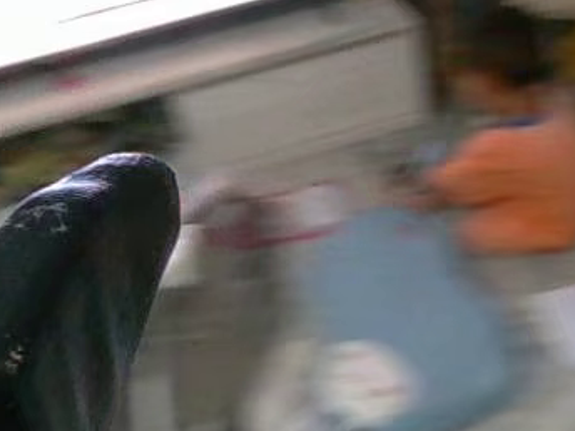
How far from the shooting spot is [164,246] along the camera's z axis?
0.10 m

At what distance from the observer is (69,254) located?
0.239ft

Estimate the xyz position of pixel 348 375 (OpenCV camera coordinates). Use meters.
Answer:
(0.090, 0.231, 1.020)

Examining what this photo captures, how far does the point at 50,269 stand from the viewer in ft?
0.23

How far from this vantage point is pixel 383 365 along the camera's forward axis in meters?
1.02

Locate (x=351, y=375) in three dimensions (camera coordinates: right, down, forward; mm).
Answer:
(95, 231, 1018)

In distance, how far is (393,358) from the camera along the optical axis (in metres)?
1.02

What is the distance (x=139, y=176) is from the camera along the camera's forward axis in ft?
0.31

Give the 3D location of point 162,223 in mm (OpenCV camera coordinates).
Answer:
(-18, 1, 102)

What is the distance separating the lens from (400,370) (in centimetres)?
100.1

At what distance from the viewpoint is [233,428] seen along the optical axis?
1068mm

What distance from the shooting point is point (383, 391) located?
98.5cm
